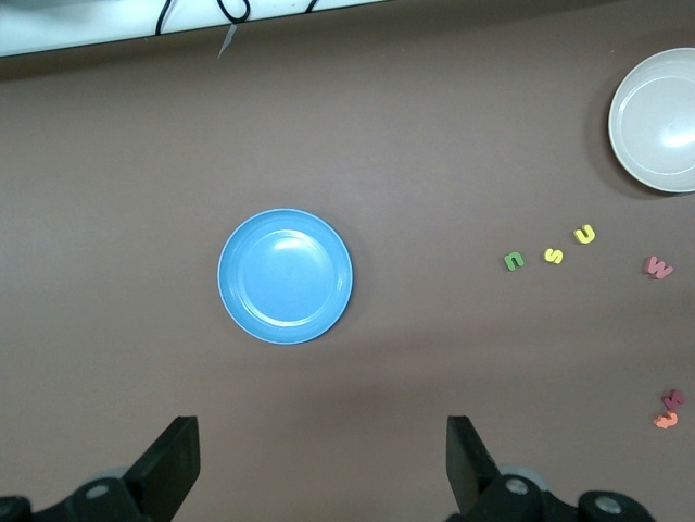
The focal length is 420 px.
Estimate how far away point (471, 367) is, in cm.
62.9
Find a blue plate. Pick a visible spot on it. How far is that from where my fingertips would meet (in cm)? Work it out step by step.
Where the fingertips would meet: pixel (324, 425), depth ≈ 16.4 cm
Blue plate: pixel (286, 266), depth ≈ 62.9 cm
Forward = object depth − fingertip depth = 62.9 − 16.4 = 46.5 cm
Right of the fingertips ≈ -8.6 cm
Down from the fingertips ≈ -6.0 cm
Total distance = √(forward² + right² + down²) = √(46.5² + (-8.6)² + (-6.0)²) = 47.7 cm
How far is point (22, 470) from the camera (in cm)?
66.9
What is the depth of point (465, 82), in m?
0.61
